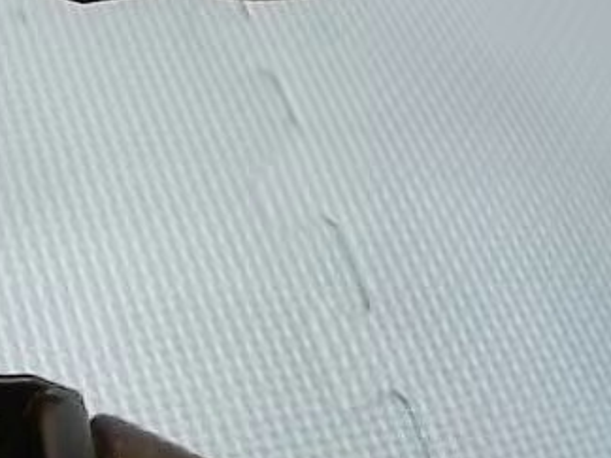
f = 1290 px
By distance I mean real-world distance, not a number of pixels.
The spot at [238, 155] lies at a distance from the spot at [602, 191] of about 126mm.
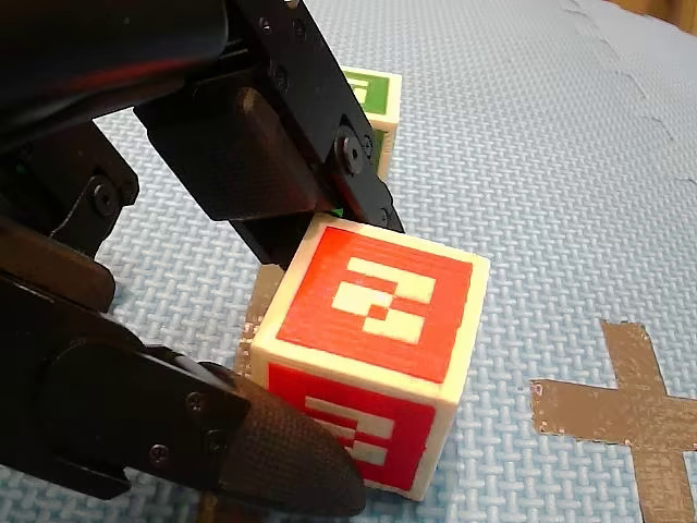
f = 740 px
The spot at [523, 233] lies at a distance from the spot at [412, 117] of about 72mm.
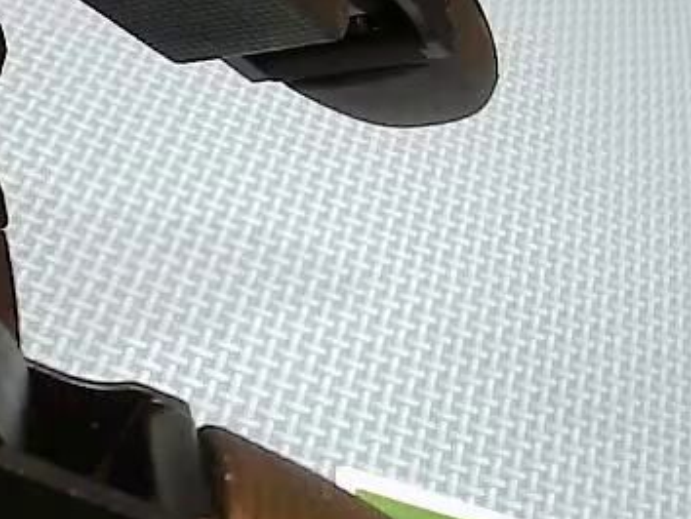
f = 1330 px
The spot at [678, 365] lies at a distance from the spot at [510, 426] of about 54mm.
